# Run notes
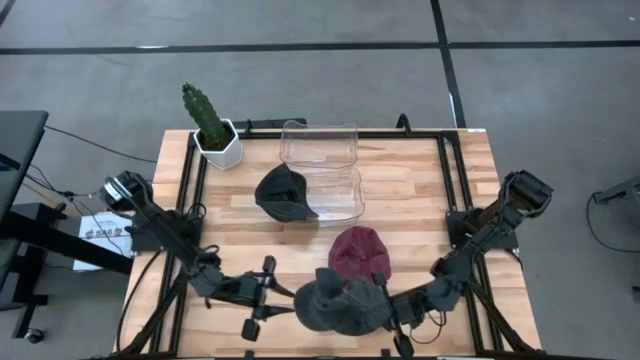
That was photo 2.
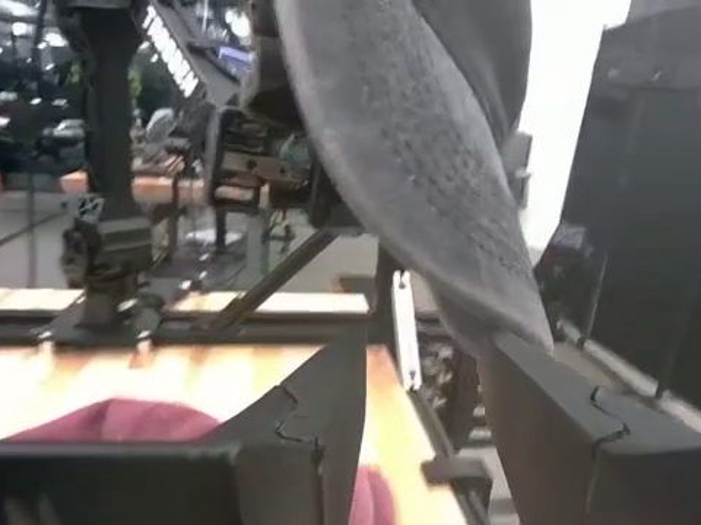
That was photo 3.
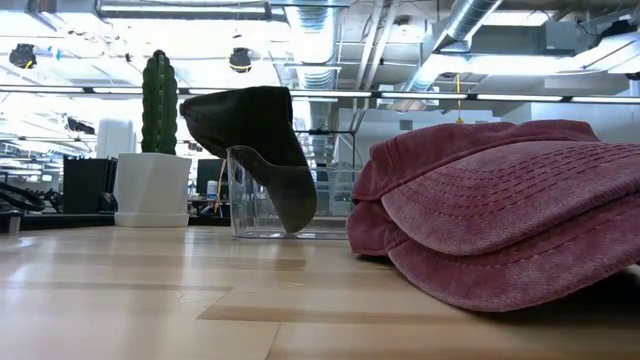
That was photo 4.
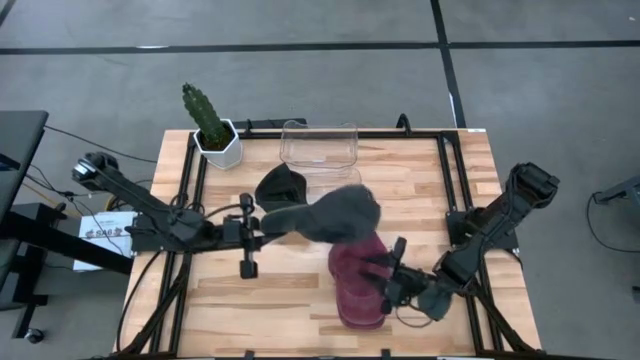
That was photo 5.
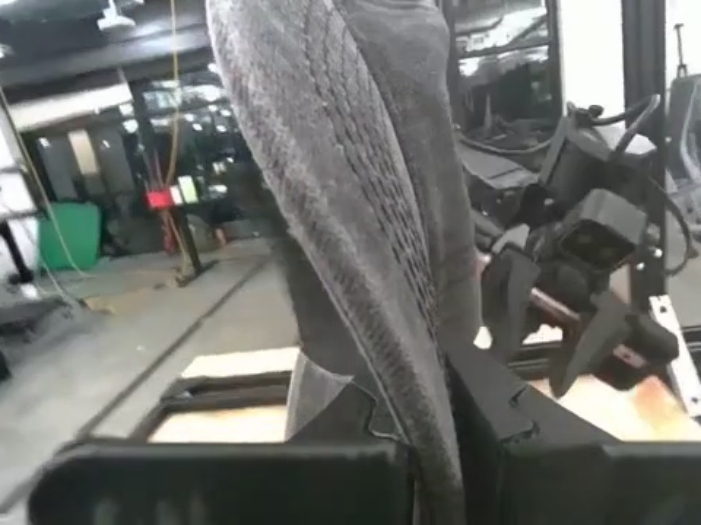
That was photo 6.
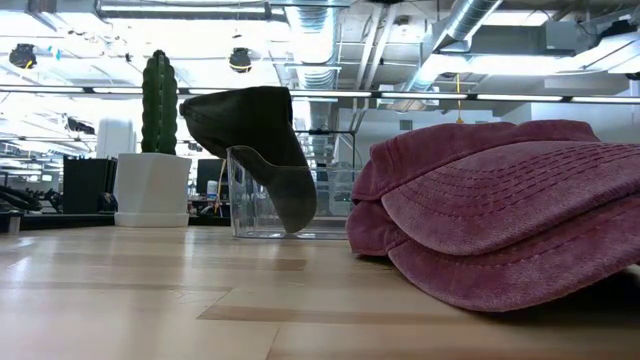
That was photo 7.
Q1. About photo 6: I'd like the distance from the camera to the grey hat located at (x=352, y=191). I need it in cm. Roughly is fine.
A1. 7 cm

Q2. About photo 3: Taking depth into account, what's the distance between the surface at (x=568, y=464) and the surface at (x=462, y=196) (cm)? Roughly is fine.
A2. 6 cm

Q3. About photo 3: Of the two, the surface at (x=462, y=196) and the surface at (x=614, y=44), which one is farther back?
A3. the surface at (x=614, y=44)

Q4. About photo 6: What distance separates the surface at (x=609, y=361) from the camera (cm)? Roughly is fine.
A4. 34 cm

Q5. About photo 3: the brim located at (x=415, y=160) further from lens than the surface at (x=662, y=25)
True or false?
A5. false

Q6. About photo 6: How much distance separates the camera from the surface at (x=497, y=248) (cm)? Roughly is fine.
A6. 36 cm

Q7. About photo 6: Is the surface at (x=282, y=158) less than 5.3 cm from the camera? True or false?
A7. false

